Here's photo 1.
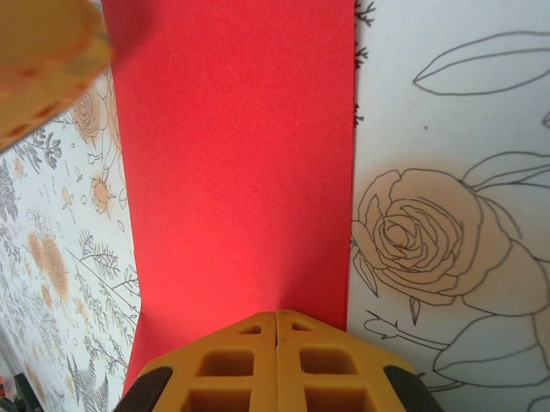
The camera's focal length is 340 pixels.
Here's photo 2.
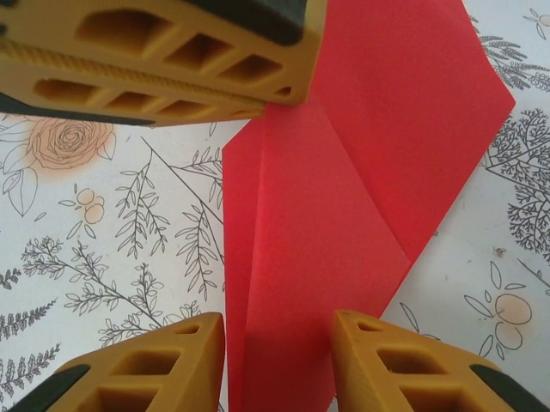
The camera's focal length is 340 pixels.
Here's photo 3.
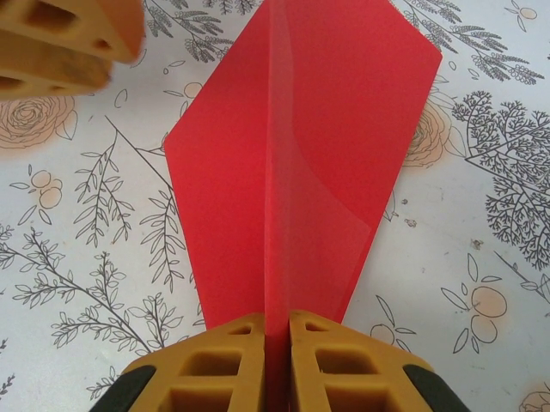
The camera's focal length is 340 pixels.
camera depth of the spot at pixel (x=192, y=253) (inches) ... 5.1
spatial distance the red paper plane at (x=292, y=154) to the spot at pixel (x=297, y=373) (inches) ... 3.4
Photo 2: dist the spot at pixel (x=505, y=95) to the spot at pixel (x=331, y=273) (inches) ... 4.9
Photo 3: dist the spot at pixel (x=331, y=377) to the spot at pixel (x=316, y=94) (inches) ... 4.5
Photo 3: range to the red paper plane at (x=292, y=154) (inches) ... 5.2
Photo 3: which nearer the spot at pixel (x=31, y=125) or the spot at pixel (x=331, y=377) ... spot at pixel (x=331, y=377)
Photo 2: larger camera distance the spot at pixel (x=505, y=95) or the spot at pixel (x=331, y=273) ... spot at pixel (x=505, y=95)
